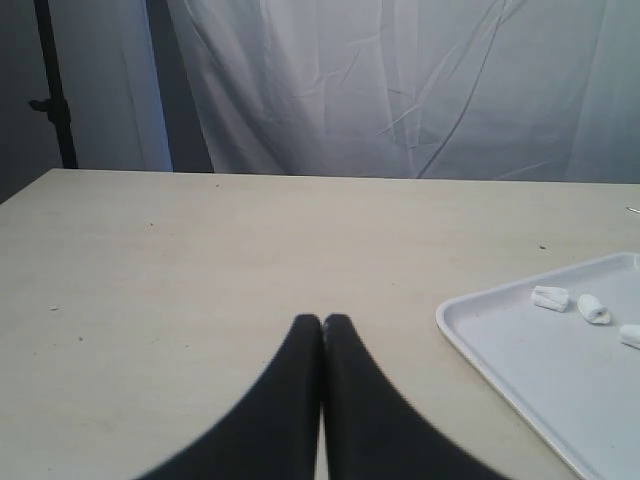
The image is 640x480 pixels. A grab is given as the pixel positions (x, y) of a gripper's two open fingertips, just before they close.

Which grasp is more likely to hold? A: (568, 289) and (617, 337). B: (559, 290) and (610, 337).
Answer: A

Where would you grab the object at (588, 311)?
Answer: [[577, 290], [606, 337]]

